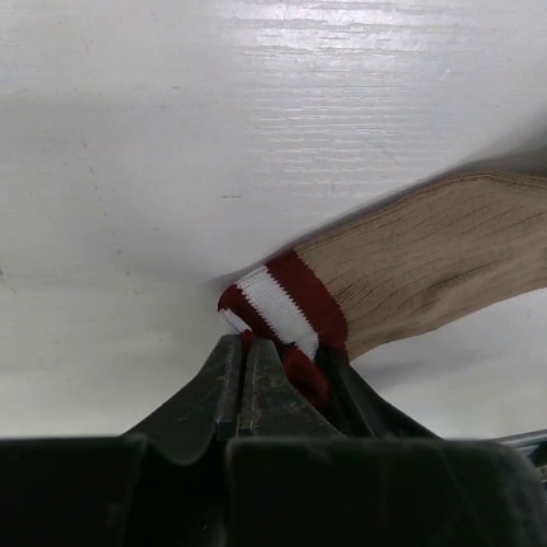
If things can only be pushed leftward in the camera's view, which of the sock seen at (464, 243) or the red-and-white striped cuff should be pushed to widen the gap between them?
the red-and-white striped cuff

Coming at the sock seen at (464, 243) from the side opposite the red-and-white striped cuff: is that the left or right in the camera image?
right

